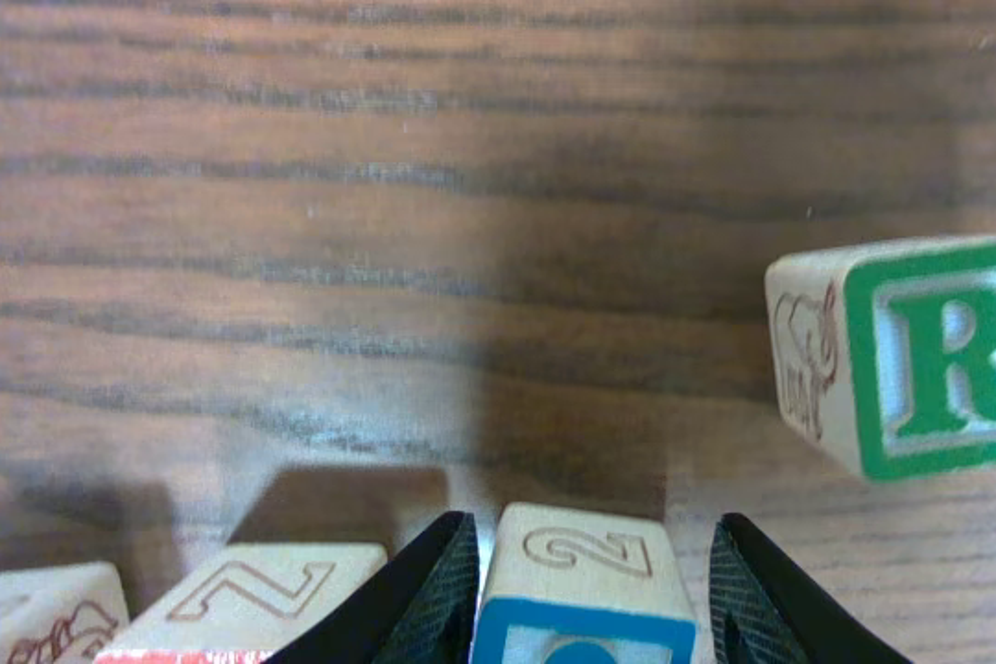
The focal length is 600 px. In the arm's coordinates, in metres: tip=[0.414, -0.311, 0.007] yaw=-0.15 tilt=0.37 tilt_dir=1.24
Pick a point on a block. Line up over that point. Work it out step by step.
Block: at (919, 323)
Spot straight below the gripper: (583, 544)
Error right in the image ≈ 0.041 m
Error up in the image ≈ 0.038 m
Image right, in the arm's axes = (cos(yaw), sin(yaw)) = (cos(-0.15), sin(-0.15)) = (0.989, -0.149)
Image up, in the arm's axes = (-sin(yaw), cos(yaw)) = (0.149, 0.989)
Move = error right · image right + error up · image up = 0.041 · (0.989, -0.149) + 0.038 · (0.149, 0.989) = (0.046, 0.031) m
Target = tip + move = (0.414, -0.311) + (0.046, 0.031) = (0.460, -0.280) m
Length of the move = √(0.046² + 0.031²) = 0.055 m
Lined up to begin with (within 0.02 m)? 0.055 ≥ 0.02, so no
